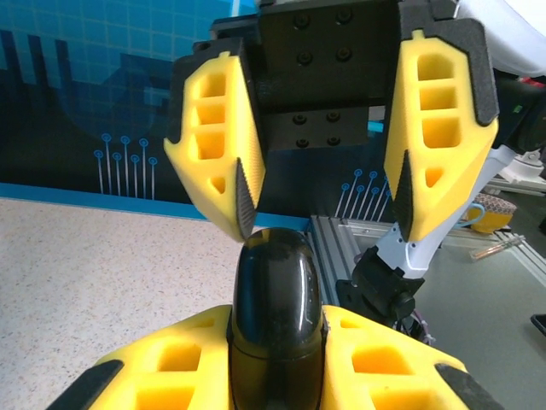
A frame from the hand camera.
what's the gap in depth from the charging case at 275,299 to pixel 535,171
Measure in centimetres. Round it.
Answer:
109 centimeters
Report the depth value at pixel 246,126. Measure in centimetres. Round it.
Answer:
12 centimeters
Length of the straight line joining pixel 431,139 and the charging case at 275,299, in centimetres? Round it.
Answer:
7 centimeters
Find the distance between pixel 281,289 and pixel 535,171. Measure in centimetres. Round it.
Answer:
144 centimeters
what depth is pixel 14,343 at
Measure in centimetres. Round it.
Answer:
42 centimeters
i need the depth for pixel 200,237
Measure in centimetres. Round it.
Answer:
66 centimeters
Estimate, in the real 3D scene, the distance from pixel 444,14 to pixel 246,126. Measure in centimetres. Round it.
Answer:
8 centimeters
